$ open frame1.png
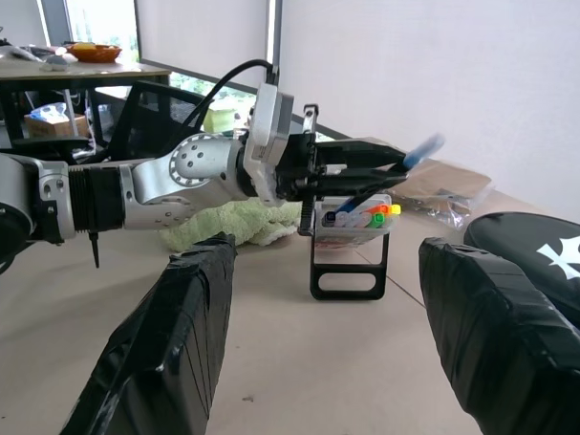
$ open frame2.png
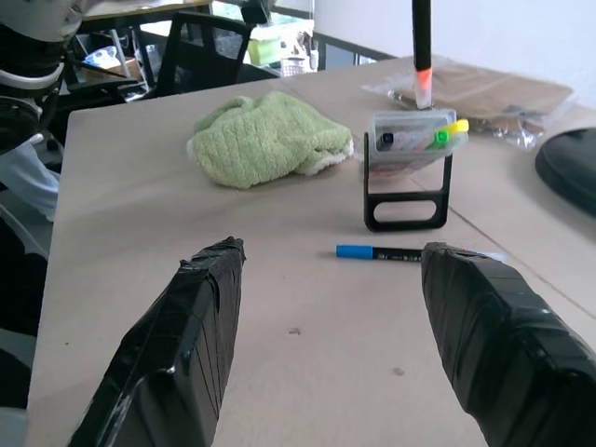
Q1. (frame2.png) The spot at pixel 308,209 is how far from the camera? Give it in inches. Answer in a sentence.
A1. Seen from the camera, the spot at pixel 308,209 lies at a depth of 14.1 inches.

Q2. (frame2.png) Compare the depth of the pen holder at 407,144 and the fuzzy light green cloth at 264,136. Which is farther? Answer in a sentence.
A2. Comparing the fuzzy light green cloth at 264,136 and the pen holder at 407,144, the more distant object is the fuzzy light green cloth.

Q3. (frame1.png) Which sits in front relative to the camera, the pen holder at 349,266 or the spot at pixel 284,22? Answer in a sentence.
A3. From the camera's viewpoint, the closer of the pen holder at 349,266 and the spot at pixel 284,22 is the pen holder at 349,266.

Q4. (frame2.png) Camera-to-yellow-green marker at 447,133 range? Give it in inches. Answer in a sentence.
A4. The depth of the yellow-green marker at 447,133 is 10.8 inches.

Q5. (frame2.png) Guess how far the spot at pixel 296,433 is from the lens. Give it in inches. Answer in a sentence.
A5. The spot at pixel 296,433 has a depth from the camera of 7.8 inches.

